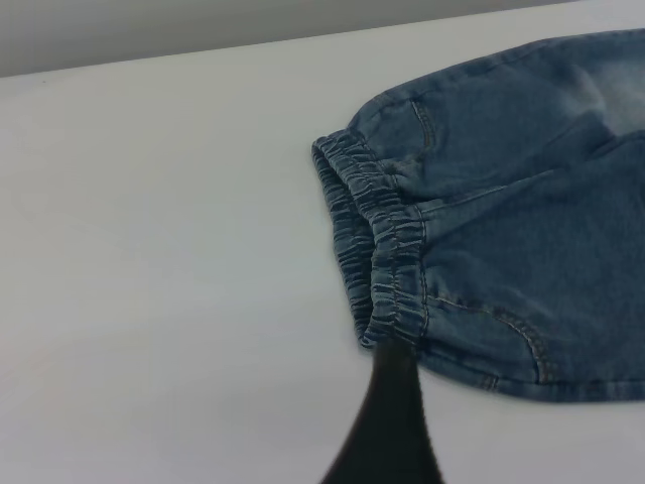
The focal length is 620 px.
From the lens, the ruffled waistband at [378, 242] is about five hundred eight millimetres away.
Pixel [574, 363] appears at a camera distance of four hundred fifty-seven millimetres.
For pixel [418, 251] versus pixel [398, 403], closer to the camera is pixel [398, 403].
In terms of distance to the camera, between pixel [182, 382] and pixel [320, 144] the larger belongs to pixel [320, 144].
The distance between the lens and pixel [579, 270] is five hundred six millimetres.
